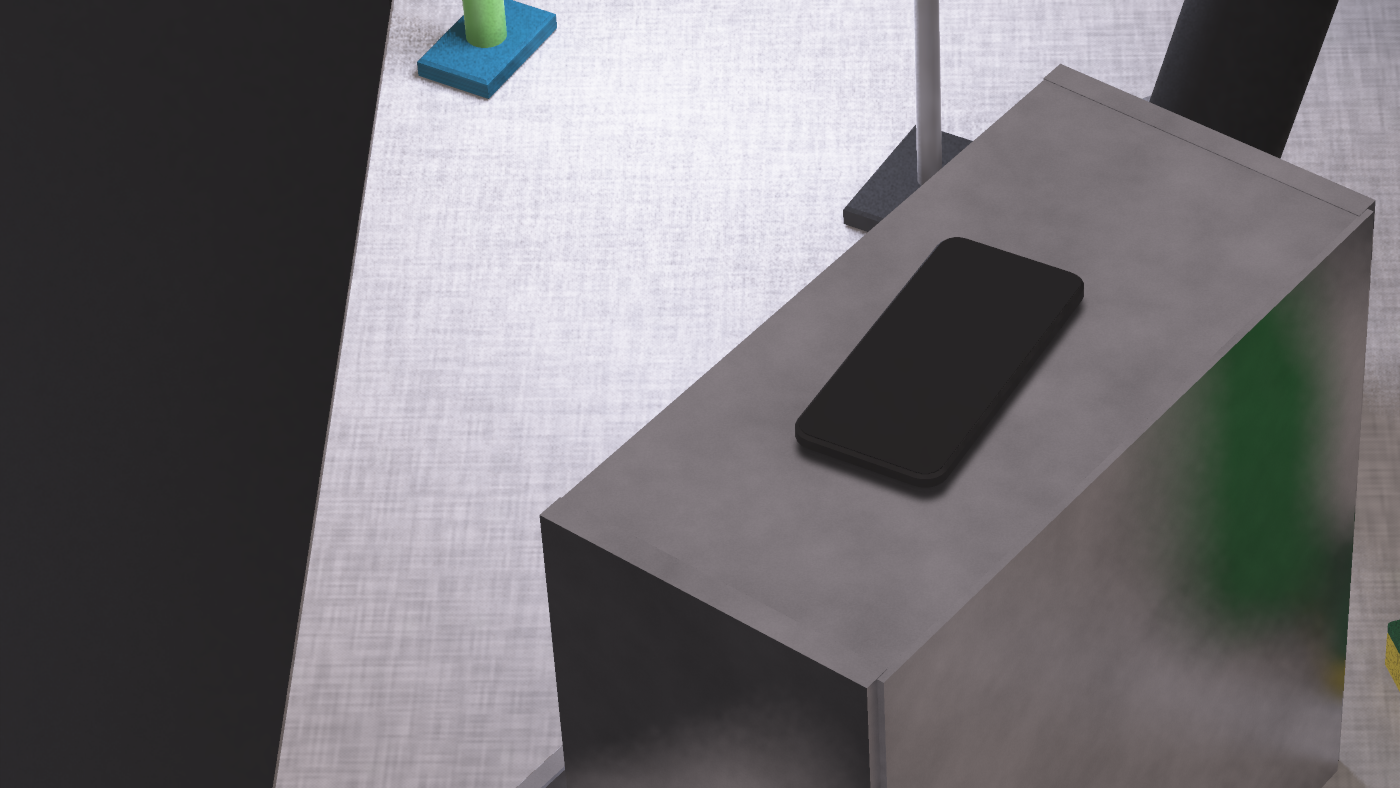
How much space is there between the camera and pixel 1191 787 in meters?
2.23

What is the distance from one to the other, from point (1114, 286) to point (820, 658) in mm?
274

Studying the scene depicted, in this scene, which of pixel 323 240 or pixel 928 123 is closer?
pixel 928 123

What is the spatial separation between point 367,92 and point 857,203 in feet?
4.11

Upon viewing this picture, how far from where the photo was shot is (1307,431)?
7.107ft

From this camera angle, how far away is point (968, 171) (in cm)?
216.1

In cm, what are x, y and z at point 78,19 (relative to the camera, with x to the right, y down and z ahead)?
(-54.9, -33.1, 400.4)

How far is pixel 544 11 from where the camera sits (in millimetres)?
2879

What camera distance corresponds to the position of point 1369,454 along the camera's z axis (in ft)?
8.39

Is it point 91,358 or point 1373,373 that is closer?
point 1373,373

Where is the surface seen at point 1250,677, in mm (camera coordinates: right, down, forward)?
(271, 140, 2232)

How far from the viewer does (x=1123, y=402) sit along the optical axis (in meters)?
2.03

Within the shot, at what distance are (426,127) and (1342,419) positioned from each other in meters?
0.81

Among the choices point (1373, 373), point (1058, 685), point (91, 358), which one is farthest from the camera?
point (91, 358)

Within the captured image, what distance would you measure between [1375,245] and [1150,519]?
676 mm

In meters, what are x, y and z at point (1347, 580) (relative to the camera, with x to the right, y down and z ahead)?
(0.326, 0.094, 2.283)

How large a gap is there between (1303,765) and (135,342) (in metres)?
1.56

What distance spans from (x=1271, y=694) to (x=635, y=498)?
0.42 meters

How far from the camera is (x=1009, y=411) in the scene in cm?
203.4

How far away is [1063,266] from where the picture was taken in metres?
2.11

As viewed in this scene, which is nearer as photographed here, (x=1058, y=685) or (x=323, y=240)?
(x=1058, y=685)

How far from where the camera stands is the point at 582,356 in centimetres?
265.3

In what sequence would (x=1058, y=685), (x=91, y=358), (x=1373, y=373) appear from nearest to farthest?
(x=1058, y=685)
(x=1373, y=373)
(x=91, y=358)
